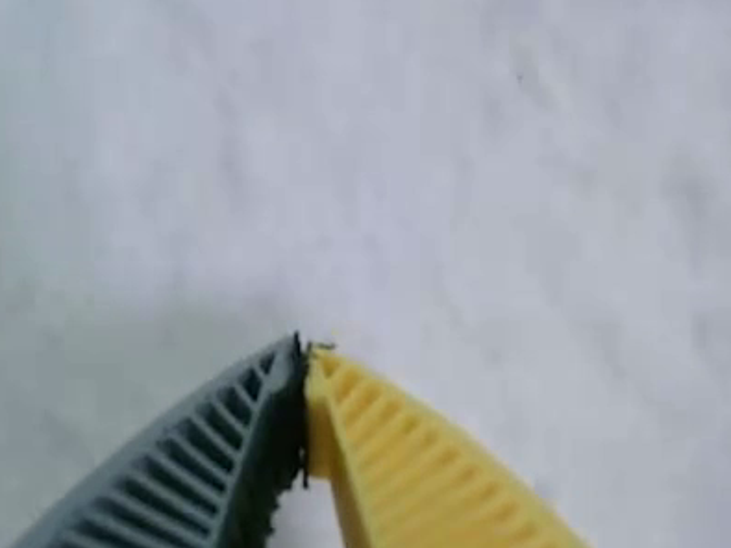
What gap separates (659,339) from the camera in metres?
0.140

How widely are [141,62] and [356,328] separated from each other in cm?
6.5

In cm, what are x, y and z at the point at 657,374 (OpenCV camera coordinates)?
(4.8, 1.7, 14.0)

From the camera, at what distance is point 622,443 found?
13.9cm

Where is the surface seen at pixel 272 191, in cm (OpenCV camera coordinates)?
(-1.7, -1.5, 15.1)

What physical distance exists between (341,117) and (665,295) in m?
0.064

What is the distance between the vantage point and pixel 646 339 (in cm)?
14.1

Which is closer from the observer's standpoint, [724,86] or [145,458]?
[145,458]

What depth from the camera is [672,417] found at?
13.9 cm

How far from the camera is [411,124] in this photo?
0.150 meters

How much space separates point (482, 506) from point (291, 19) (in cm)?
9.9

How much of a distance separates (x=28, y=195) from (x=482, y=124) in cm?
8.5

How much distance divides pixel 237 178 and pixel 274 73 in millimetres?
21

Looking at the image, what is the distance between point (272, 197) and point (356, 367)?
0.143 feet

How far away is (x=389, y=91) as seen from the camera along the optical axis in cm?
15.1

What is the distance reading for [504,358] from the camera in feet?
0.469

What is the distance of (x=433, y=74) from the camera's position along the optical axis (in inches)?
5.91

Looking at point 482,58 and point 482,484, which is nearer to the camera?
point 482,484

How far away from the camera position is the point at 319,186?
0.150 metres

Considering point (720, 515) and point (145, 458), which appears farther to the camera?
point (720, 515)

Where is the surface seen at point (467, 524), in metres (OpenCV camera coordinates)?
(0.011, 0.027, 0.092)
